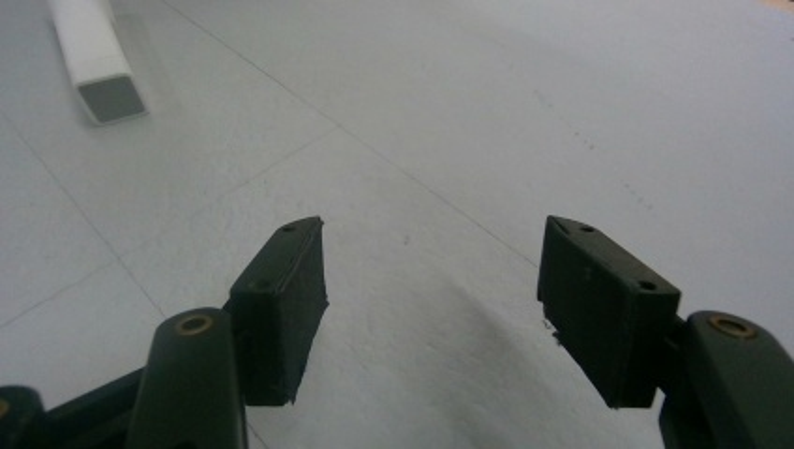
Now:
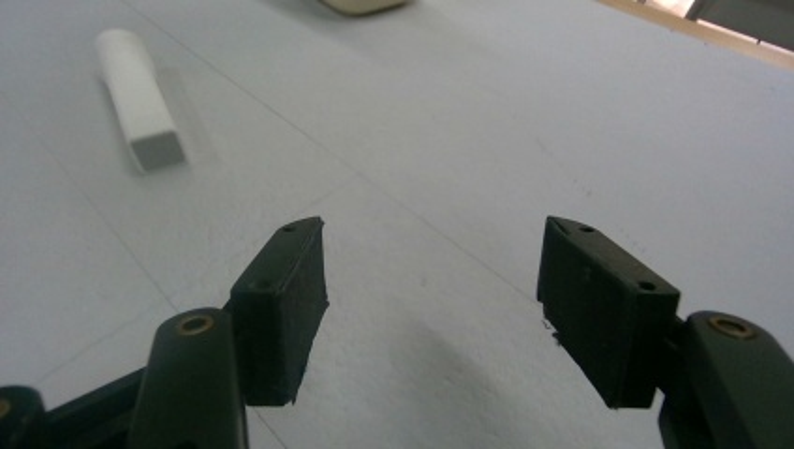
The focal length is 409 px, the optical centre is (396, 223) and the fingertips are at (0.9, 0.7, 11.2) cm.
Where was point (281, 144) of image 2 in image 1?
[253, 94]
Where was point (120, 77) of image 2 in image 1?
[67, 9]
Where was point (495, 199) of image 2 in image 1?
[488, 152]
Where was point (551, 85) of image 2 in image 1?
[552, 34]
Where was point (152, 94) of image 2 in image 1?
[104, 34]
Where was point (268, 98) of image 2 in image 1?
[240, 45]
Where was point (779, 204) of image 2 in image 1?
out of view
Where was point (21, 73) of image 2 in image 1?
out of view
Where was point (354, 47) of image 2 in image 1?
out of view
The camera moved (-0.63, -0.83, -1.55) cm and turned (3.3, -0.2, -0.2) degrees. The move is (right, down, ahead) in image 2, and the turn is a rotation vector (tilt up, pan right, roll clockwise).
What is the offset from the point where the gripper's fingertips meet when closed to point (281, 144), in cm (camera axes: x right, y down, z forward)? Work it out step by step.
In image 1: (253, 94)
Lens distortion: small
Without the rotation = (253, 94) rotated by (-3.3, 0.2, 0.2) degrees = (257, 119)
Shift in y = 119 - 144 = -25 px
Pixels from centre = 119 - 223 = -104 px
Depth = (focal length * move down - pixels from centre * move ahead) / shift = (409 * (-0.83) - (-104) * (-1.55)) / (-25) = (-339.47 - 161.2) / (-25) = -500.67 / (-25) = 20.0 cm
Right of the camera = (x - centre x) * depth / focal length = (281 - 396) * 20.0 / 409 = -5.6 cm
Down from the camera = (y - centre y) * depth / focal length = (144 - 223) * 20.0 / 409 = -3.9 cm
Offset = (right, down, depth) - fingertips = (-5.6, -3.9, 20.0) - (0.9, 0.7, 11.2) = (-6.5, -4.6, 8.8) cm
Between the fingers? no
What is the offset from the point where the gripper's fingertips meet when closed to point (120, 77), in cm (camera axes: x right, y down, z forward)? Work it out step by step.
In image 1: (67, 9)
Lens distortion: small
Without the rotation = (67, 9) rotated by (-3.3, 0.2, 0.2) degrees = (79, 38)
Shift in x = 79 - 120 = -41 px
Pixels from centre = 79 - 396 = -317 px
Depth = (focal length * move right - pixels from centre * move ahead) / shift = (409 * (-0.63) - (-317) * (-1.55)) / (-41) = (-257.67 - 491.35) / (-41) = -749.02 / (-41) = 18.3 cm
Right of the camera ≈ -12.5 cm
Down from the camera ≈ -6.6 cm
Offset = (right, down, depth) - fingertips = (-12.5, -6.6, 18.3) - (0.9, 0.7, 11.2) = (-13.4, -7.3, 7.1) cm
Between the fingers? no
